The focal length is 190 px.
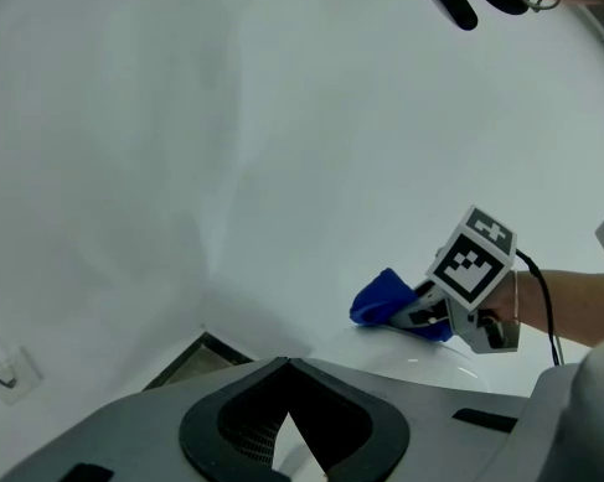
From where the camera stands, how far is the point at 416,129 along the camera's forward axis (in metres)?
0.43

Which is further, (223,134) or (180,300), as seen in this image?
(180,300)

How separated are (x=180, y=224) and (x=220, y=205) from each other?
0.14 metres

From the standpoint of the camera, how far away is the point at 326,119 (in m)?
0.47

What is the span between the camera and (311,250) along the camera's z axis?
0.53 metres

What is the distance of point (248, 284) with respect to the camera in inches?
22.66

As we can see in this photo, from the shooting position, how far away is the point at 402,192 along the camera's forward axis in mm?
463

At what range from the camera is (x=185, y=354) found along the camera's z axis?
1.723 ft

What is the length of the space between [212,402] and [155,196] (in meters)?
0.34

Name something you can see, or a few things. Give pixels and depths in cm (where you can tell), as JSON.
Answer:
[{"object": "toilet", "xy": [440, 369]}, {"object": "cloth", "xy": [388, 301], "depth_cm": 25.8}]

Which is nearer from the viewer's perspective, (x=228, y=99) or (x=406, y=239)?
(x=228, y=99)

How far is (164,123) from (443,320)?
49.8cm

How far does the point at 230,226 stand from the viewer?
55.6cm

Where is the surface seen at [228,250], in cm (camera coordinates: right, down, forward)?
(-23.3, 2.9, 56.9)

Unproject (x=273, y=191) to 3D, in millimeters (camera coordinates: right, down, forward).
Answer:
(-78, -141, 520)

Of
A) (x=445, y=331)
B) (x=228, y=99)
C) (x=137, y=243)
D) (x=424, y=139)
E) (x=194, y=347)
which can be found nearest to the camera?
(x=445, y=331)

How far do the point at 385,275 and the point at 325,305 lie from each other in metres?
0.29

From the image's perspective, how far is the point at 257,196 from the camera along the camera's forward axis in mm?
528
